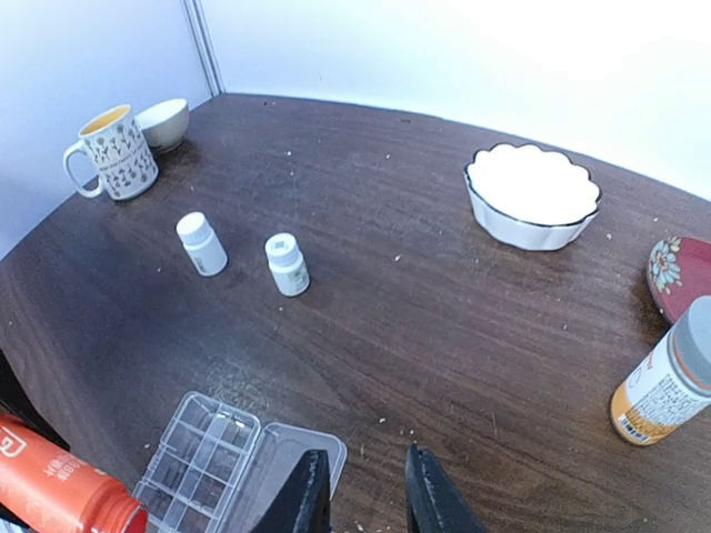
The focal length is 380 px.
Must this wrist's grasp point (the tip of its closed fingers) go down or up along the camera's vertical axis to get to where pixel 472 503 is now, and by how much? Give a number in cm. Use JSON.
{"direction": "down", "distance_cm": 9.4}

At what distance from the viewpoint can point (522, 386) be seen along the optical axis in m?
0.244

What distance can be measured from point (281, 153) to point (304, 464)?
0.478 meters

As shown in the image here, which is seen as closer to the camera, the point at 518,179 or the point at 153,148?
the point at 518,179

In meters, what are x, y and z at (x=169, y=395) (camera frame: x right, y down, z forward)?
(-0.155, 0.107, 0.265)

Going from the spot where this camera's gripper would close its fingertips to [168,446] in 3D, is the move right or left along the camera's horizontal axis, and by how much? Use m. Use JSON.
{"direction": "left", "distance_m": 0.144}

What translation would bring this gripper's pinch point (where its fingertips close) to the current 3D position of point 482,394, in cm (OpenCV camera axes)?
(8.4, 3.8, 15.3)

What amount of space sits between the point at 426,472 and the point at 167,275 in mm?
359

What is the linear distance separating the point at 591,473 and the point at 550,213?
25.2cm

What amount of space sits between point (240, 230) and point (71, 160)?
46.8cm

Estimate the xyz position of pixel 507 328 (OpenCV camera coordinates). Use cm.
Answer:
(11.5, 5.1, 28.0)

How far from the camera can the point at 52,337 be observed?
315 mm

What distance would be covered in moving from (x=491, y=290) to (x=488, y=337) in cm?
4.7

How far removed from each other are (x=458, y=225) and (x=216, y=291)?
0.243 metres

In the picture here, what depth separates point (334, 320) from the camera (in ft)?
0.996

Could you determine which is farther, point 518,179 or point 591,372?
point 518,179

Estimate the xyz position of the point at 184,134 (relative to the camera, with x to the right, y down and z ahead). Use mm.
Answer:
(-303, -222, 577)

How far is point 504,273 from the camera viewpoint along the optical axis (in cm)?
31.7

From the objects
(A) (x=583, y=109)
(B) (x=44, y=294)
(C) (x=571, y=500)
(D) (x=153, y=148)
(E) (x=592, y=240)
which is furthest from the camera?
(D) (x=153, y=148)

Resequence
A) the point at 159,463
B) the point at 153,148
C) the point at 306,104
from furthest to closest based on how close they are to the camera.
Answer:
the point at 306,104, the point at 153,148, the point at 159,463

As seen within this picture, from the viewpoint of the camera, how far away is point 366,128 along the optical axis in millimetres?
529

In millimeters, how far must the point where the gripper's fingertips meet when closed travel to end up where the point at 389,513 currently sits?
145

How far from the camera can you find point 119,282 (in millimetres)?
362

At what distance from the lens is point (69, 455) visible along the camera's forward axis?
139 mm

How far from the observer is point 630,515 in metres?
0.163

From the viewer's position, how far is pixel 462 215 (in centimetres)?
37.5

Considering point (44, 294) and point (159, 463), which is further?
point (44, 294)
